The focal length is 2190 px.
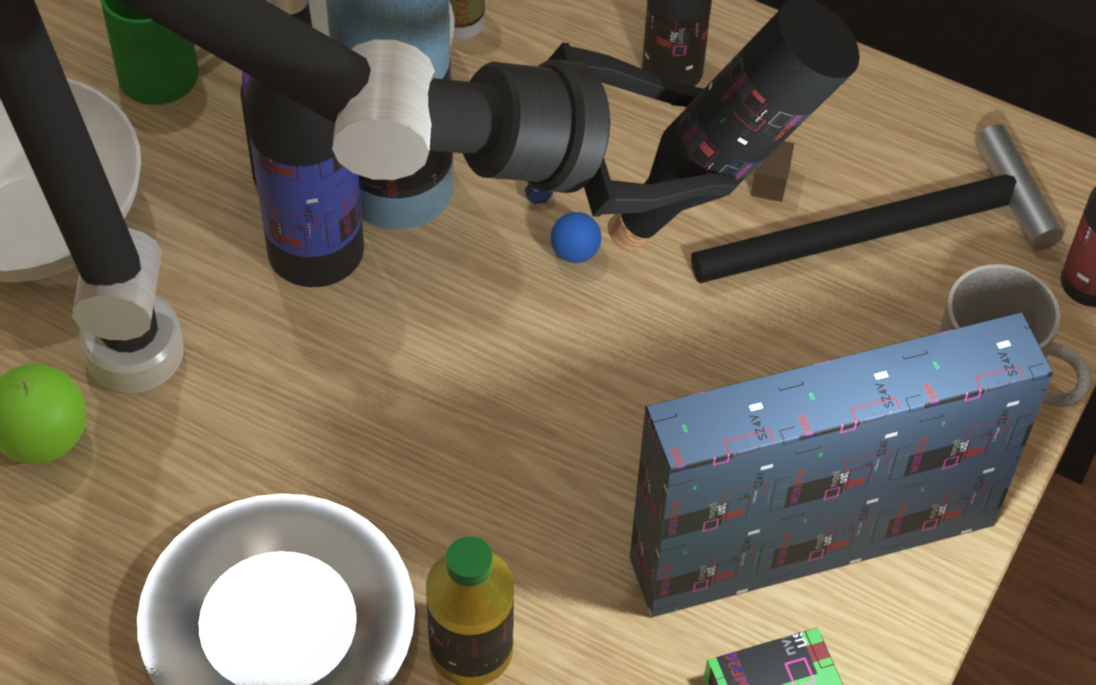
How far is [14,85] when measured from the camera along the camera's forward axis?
4.493 feet

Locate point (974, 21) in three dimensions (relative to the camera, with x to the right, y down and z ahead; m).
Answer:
(0.424, -0.319, 2.179)

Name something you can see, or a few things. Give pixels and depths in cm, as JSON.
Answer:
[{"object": "bottle", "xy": [470, 613], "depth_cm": 143.1}, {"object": "block", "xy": [773, 174], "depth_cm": 172.9}]

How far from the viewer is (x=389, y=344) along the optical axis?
65.68 inches

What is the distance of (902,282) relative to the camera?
1.710 meters

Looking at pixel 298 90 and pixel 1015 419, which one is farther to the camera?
pixel 1015 419

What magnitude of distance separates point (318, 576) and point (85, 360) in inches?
9.98

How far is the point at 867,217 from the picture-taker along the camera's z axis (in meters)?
1.713

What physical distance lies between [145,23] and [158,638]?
49.8 centimetres

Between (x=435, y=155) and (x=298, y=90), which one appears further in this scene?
(x=435, y=155)

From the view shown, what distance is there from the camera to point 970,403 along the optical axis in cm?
142.2

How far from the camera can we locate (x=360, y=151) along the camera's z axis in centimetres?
128.0

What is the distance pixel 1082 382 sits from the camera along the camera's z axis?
5.187ft

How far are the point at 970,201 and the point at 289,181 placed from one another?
21.19 inches

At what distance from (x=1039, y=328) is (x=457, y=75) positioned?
20.75 inches

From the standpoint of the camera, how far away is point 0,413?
1.557 metres

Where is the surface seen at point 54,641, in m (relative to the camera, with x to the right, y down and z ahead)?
(-0.343, 0.208, 1.524)

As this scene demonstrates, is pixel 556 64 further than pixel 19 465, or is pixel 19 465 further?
pixel 19 465
